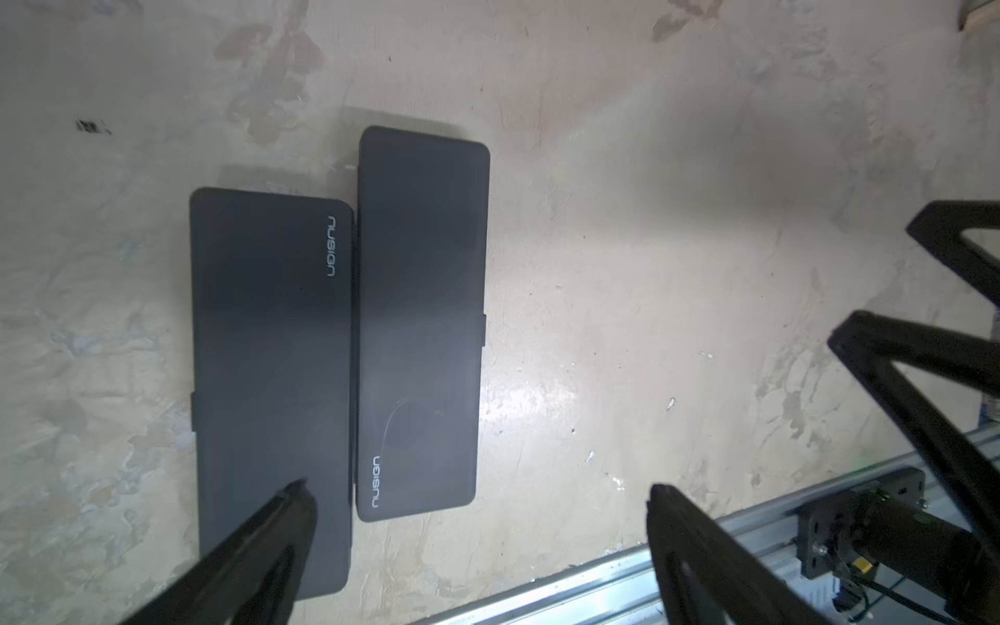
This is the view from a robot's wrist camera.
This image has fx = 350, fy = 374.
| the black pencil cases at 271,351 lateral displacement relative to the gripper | 10.2 cm to the left |
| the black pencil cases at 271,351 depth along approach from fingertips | 7.8 cm |
